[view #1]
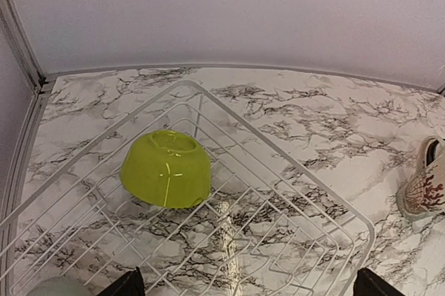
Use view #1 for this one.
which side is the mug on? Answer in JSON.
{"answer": "right"}

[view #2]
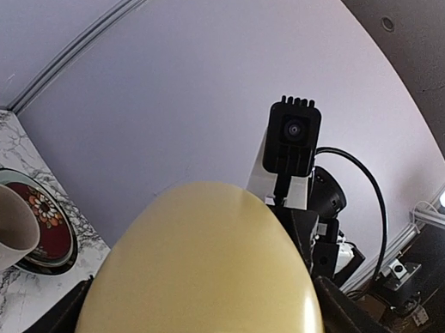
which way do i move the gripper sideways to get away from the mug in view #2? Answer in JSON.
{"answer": "right"}

